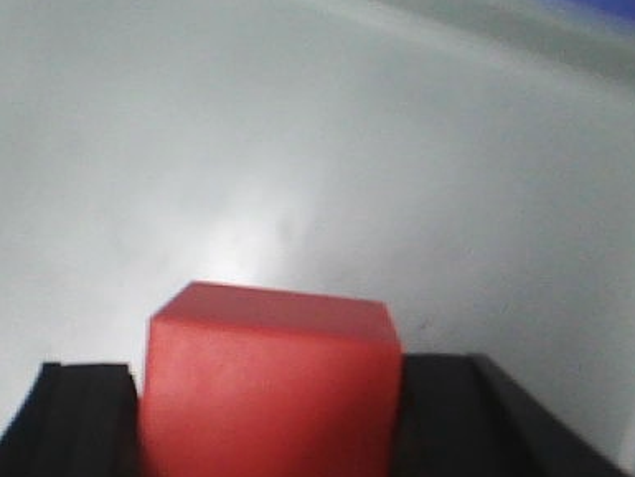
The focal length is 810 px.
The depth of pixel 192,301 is 11.3 cm.
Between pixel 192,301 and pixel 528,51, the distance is 14.2 cm.
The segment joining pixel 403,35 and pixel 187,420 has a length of 15.0 cm.
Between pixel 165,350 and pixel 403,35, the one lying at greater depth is pixel 403,35.
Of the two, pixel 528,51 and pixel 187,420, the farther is pixel 528,51.
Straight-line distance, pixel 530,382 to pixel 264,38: 11.6 cm.
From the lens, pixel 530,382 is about 21.6 cm away.
